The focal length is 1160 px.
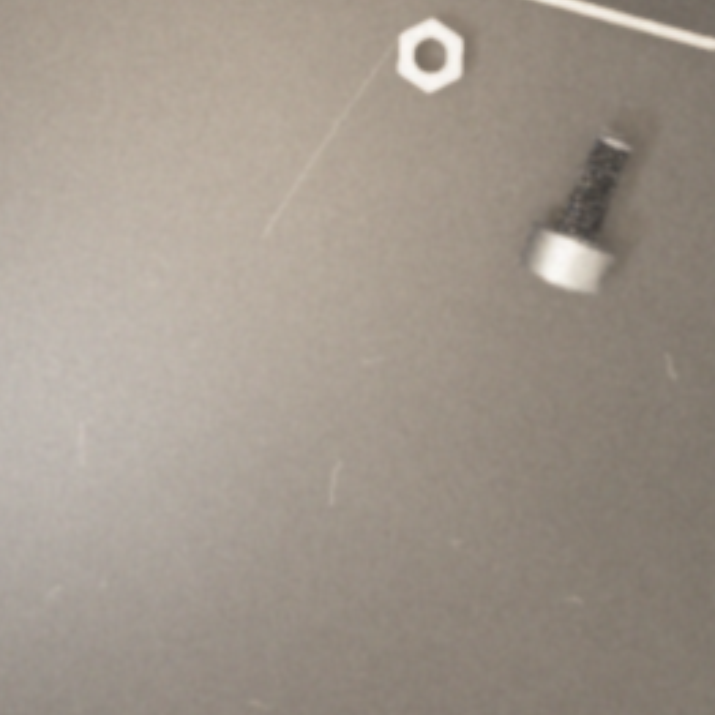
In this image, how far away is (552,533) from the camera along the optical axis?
0.43 metres

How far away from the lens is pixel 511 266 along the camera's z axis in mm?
406

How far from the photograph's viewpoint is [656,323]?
405 mm

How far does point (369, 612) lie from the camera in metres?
0.44

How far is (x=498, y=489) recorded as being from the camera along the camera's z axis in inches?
16.74
